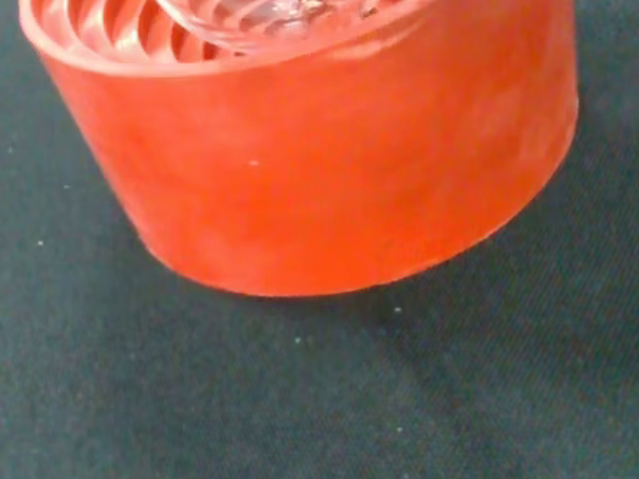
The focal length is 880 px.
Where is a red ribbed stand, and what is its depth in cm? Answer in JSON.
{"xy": [341, 164], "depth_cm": 13.2}
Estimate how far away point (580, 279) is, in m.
0.138
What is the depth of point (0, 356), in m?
0.166
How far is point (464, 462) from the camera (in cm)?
12.3
